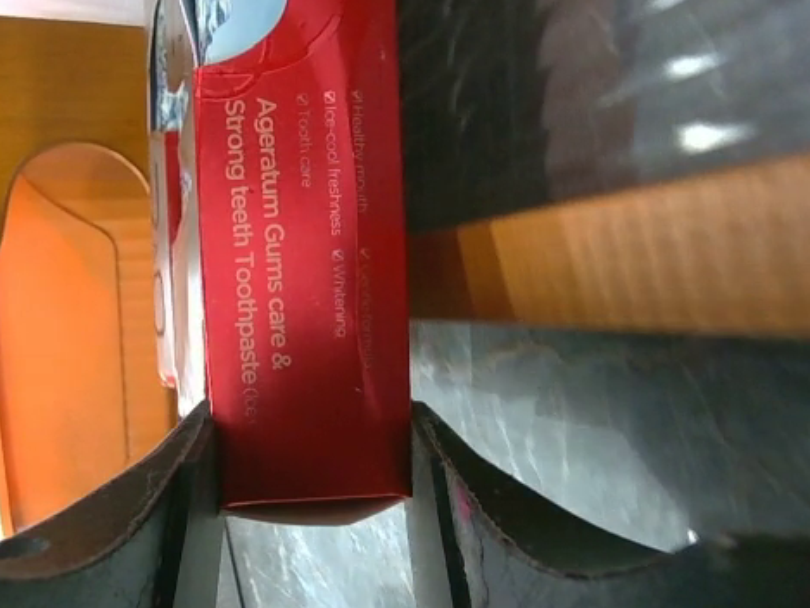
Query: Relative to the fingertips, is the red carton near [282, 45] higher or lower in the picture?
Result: Higher.
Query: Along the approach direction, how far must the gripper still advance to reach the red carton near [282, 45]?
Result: 0.036 metres.
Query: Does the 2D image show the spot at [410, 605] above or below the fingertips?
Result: Below.
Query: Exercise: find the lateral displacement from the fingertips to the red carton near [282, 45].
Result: Left 0.006 metres.
